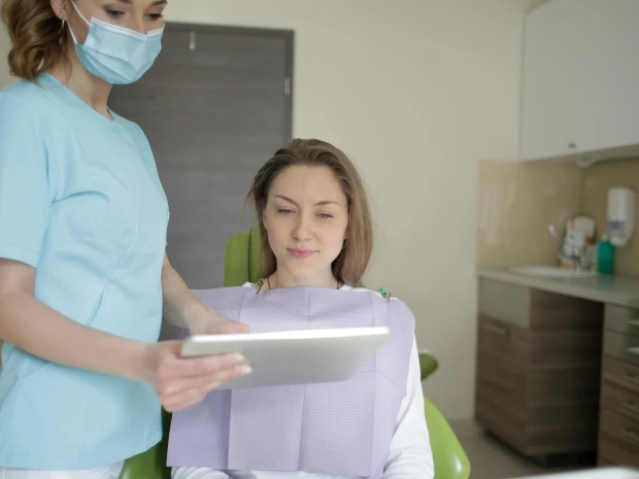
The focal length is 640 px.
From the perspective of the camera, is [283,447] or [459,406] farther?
[459,406]

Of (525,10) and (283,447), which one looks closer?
(283,447)

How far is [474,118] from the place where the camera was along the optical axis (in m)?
3.63

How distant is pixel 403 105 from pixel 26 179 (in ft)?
9.48

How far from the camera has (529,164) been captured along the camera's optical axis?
372cm

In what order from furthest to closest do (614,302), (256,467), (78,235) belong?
(614,302) → (256,467) → (78,235)

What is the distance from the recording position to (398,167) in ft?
11.7

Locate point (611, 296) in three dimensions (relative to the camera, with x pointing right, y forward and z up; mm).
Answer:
(1212, 2592, -235)

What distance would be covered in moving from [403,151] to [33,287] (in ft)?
9.40

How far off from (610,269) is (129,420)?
124 inches

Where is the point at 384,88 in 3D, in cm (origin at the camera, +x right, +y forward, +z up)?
(36, 352, 84)

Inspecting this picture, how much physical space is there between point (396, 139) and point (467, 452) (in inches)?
67.3

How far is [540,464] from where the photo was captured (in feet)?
10.2

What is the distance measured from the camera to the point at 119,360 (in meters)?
0.81

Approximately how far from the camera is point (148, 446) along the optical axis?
1.07 meters

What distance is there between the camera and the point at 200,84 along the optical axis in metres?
3.37

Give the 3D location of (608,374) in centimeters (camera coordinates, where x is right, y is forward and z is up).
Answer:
(121, 261, -56)

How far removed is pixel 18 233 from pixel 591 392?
3008 millimetres

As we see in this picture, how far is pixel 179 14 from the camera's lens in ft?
11.0

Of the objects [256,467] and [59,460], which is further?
[256,467]

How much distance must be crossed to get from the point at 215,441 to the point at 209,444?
0.01 m

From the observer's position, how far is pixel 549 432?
3106mm

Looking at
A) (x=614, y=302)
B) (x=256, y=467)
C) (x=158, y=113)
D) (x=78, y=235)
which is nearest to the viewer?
(x=78, y=235)
